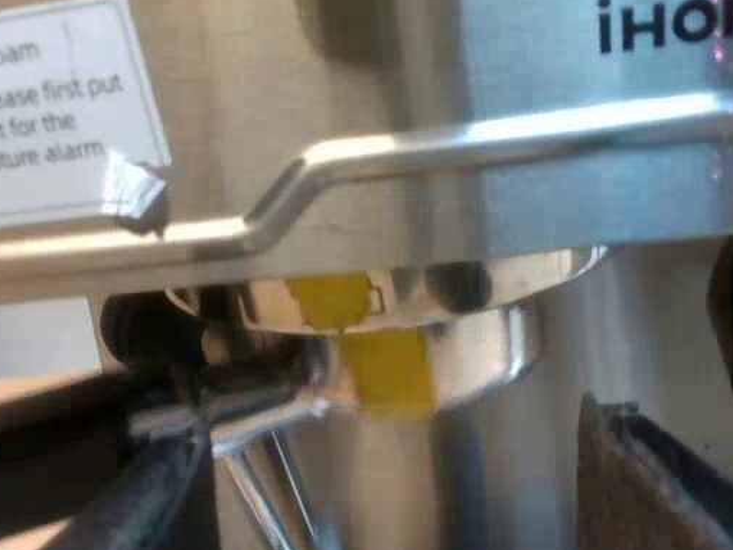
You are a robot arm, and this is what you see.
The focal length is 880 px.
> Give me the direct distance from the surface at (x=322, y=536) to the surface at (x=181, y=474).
The straight-line distance between the surface at (x=322, y=536) and the surface at (x=181, y=474) is 163 mm.
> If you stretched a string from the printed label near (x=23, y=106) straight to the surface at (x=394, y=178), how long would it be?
Taking depth into account, the printed label near (x=23, y=106) and the surface at (x=394, y=178) are 48 mm apart.
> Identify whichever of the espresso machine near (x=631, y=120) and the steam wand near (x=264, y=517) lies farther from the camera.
Comparing how far the espresso machine near (x=631, y=120) and the steam wand near (x=264, y=517) are from the camera, the farther is the steam wand.
